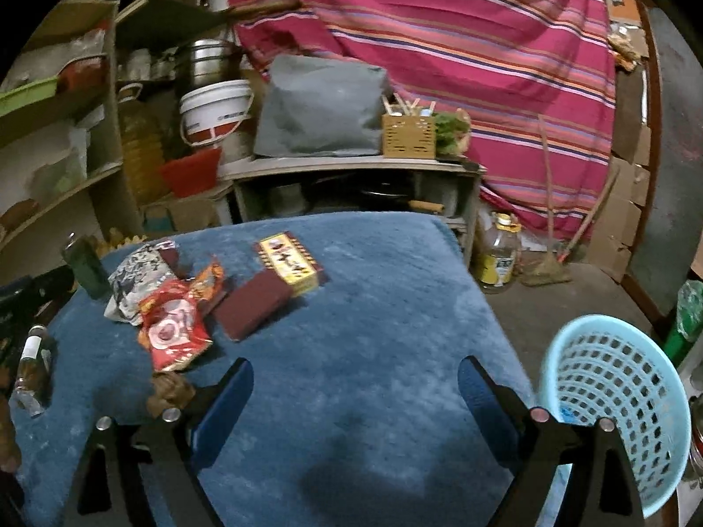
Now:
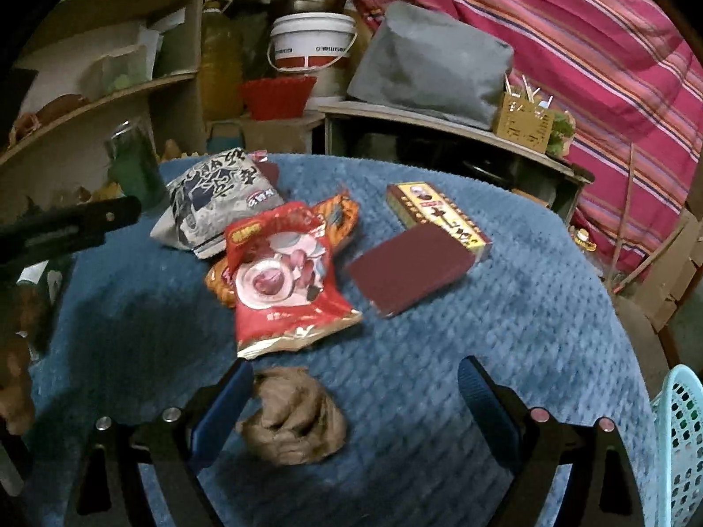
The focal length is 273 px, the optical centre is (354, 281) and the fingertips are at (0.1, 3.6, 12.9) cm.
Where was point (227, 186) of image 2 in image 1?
[142, 274]
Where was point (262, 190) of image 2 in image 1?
[163, 273]
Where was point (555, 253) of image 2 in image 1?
[399, 256]
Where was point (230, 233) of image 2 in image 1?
[140, 307]
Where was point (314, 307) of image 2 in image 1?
[191, 343]
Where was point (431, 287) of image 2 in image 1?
[260, 316]
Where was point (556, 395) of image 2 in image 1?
[365, 377]
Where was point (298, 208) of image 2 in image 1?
[174, 284]
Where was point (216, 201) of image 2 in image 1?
[137, 286]
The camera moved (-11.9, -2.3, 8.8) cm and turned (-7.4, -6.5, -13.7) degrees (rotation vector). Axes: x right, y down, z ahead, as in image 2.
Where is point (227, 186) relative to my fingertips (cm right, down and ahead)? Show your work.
In image 1: (142, 274)
Lens distortion: too large to triangulate
Estimated depth ≈ 21.8 cm
Right of the camera ≈ -11.5 cm
Down from the camera ≈ -8.7 cm
From the fingertips = (right, down, depth) − fingertips = (-11.5, -8.7, 21.8) − (0.1, 3.6, 12.9) = (-11.6, -12.3, 8.9) cm
Between the fingers? no
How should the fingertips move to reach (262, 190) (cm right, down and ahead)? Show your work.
In image 1: (163, 273)
Lens distortion: too large to triangulate
Estimated depth ≈ 22.4 cm
Right of the camera ≈ -8.3 cm
Down from the camera ≈ -8.1 cm
From the fingertips = (right, down, depth) − fingertips = (-8.3, -8.1, 22.4) − (0.1, 3.6, 12.9) = (-8.4, -11.7, 9.5) cm
Between the fingers? no
